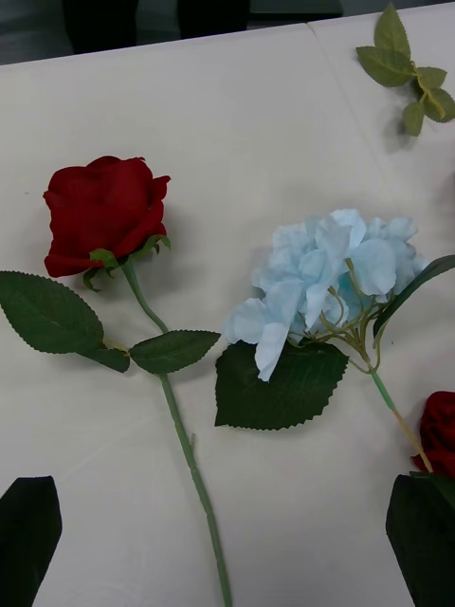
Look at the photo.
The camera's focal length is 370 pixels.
**Work out how far the surface at (315, 195) is from the camera's viewpoint. No need to be exact. Answer in a sentence.**
The surface at (315, 195) has a depth from the camera of 331 millimetres.

**How much distance separates the camera from the blue hydrangea located at (323, 275)? No need to be exact. Answer in a sentence.**
The blue hydrangea located at (323, 275) lies at roughly 227 millimetres from the camera.

**If you measured straight from the surface at (81, 427) to the blue hydrangea located at (323, 275) with a ruler, what would you get? No need to be exact. Answer in a sentence.**
Measured point to point, the surface at (81, 427) and the blue hydrangea located at (323, 275) are 190 millimetres apart.

**hey which is further back, the surface at (102, 585) or the surface at (423, 395)
Answer in a sentence.**
Of the two, the surface at (102, 585) and the surface at (423, 395), the farther is the surface at (423, 395).

**Tell me how far it is between the surface at (99, 358) and the surface at (119, 292). No need to be exact. Answer in a sentence.**
distance from the surface at (99, 358) to the surface at (119, 292) is roughly 54 millimetres

**Find the real distance, not the image one, between the surface at (423, 395) and the surface at (315, 195). No need to be exact. Answer in a sentence.**
A string stretched from the surface at (423, 395) to the surface at (315, 195) would measure 198 millimetres.

**In three-dimensional space, how far apart are the surface at (102, 585) and the surface at (320, 463)? No need to be exact. Answer in a sentence.**
Taking depth into account, the surface at (102, 585) and the surface at (320, 463) are 171 millimetres apart.

**please estimate depth for the surface at (99, 358)
No need to be exact. Answer in a sentence.**
From the lens, the surface at (99, 358) is about 247 millimetres away.

